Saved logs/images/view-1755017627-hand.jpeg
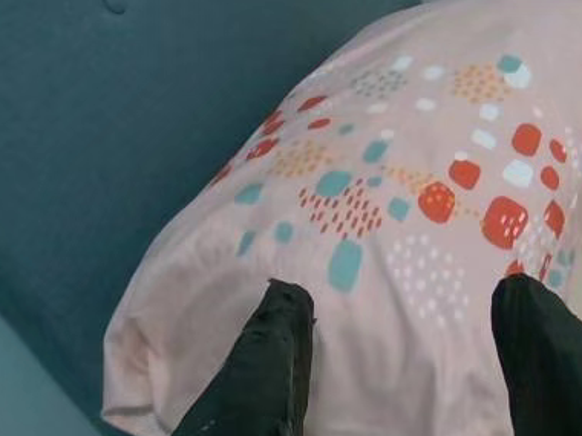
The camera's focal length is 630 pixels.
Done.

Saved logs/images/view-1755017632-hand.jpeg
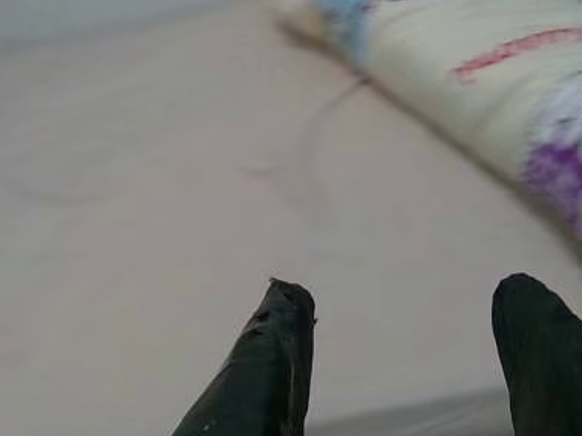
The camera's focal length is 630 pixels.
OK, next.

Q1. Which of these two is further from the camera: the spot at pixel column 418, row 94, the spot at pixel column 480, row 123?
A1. spot at pixel column 418, row 94

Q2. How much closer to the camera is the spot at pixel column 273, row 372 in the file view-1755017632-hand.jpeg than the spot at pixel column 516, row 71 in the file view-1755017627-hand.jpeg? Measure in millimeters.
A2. 485

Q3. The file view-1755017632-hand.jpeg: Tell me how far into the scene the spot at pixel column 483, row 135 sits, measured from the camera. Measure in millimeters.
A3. 619

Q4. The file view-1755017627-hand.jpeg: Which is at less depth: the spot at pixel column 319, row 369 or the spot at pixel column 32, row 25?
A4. spot at pixel column 319, row 369

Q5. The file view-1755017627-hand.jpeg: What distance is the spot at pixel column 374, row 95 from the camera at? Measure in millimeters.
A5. 565

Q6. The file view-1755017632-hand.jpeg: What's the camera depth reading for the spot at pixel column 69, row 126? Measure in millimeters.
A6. 929

